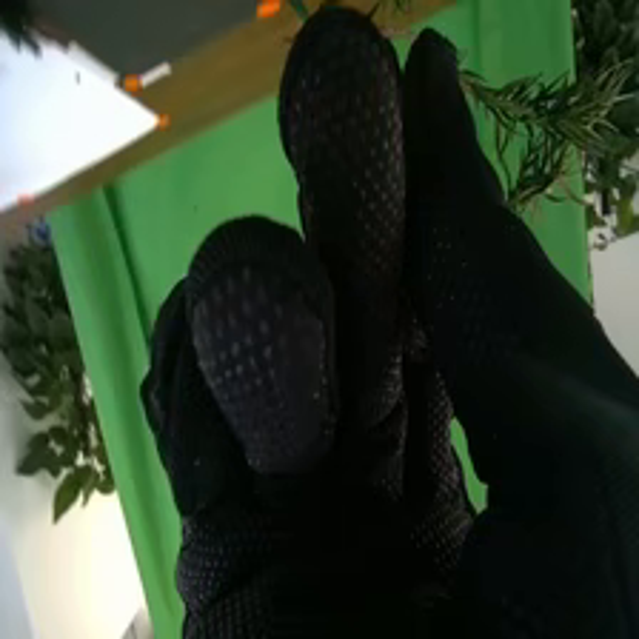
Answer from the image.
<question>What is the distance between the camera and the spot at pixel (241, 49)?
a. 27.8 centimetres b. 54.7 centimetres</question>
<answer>a. 27.8 centimetres</answer>
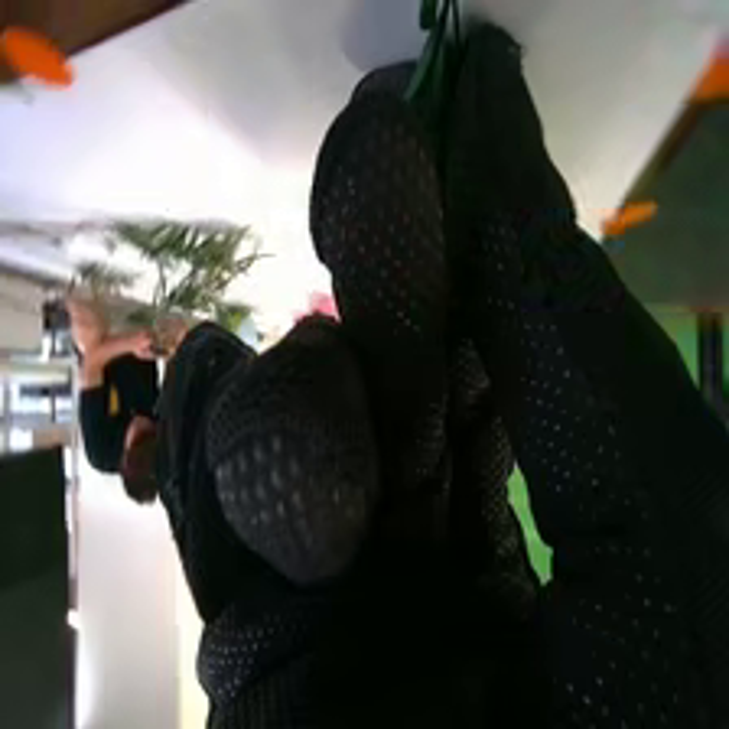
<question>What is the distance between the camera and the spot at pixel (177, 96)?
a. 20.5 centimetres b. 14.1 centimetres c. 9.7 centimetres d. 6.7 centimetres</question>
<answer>c. 9.7 centimetres</answer>
